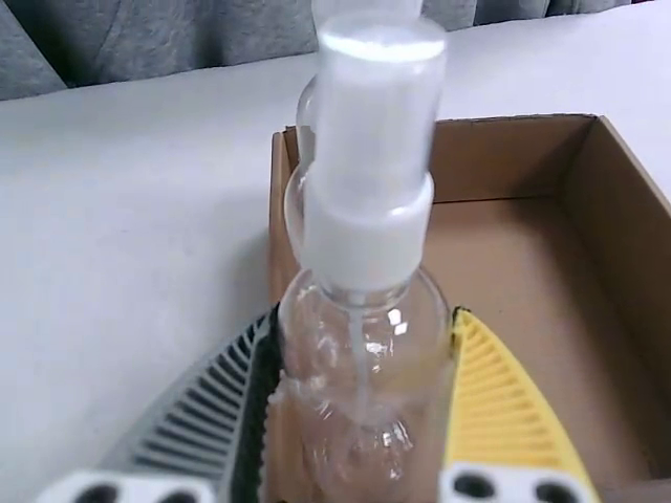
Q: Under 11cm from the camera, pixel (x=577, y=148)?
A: no
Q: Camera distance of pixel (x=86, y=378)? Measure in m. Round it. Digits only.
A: 0.20
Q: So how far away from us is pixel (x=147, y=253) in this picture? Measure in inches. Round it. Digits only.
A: 10
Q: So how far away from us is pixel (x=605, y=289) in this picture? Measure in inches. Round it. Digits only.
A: 9
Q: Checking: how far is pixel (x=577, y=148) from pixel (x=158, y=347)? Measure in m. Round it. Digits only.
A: 0.22
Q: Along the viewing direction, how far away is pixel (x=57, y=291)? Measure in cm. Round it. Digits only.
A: 24
